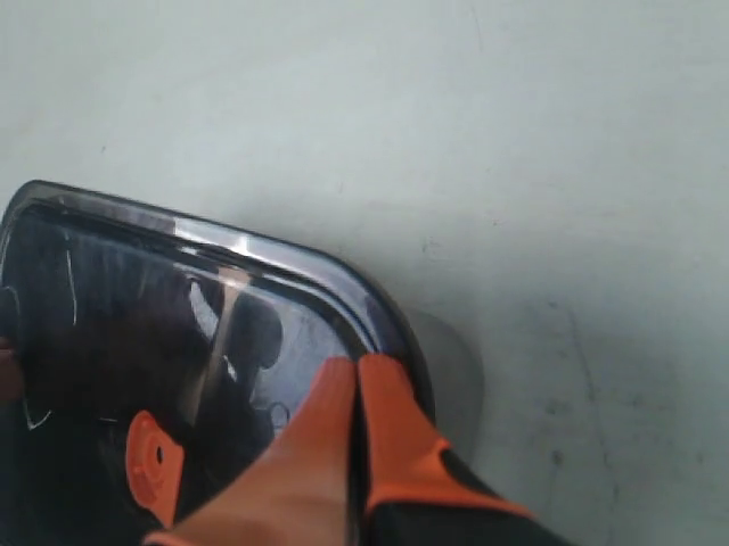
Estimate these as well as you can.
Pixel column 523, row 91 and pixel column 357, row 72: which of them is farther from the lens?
pixel column 357, row 72
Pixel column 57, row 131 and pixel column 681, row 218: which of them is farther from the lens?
pixel column 57, row 131
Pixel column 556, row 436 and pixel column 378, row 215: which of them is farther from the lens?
pixel column 378, row 215
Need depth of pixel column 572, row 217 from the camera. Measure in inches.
6.7
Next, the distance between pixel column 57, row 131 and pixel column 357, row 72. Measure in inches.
9.1
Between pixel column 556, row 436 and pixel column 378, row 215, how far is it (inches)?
3.7
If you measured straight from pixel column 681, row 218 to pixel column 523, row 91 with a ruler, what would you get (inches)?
2.5
